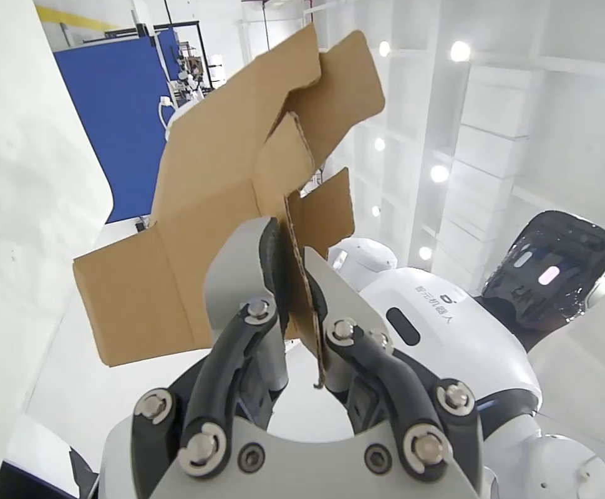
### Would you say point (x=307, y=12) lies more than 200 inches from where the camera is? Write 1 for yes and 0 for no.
1

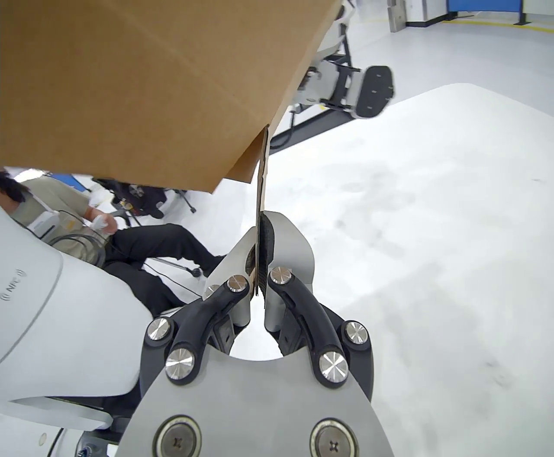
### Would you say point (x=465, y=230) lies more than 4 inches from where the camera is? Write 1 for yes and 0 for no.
1

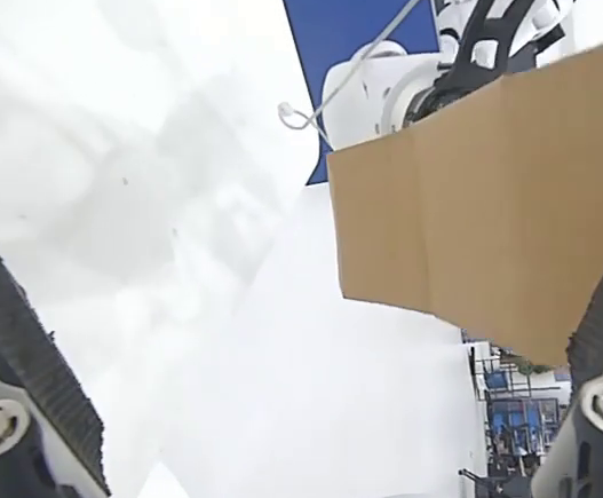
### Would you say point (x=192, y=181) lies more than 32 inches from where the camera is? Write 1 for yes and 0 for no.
0

